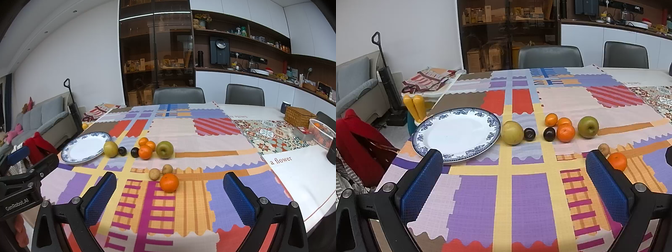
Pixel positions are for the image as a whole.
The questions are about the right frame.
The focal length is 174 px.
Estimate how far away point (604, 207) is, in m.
0.204
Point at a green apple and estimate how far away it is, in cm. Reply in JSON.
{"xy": [587, 126], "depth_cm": 34.3}
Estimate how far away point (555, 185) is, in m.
0.258
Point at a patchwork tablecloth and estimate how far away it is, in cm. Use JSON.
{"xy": [525, 198], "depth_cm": 24.1}
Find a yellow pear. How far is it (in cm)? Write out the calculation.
Pixel: (512, 132)
Opposite edges: (512, 120), (512, 145)
Size in the image = 145 - 120 = 25 px
True size ~ 5.0 cm
Depth = focal length * true size / size in the image = 174 * 5.0 / 25 = 34.8 cm
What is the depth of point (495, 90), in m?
0.627
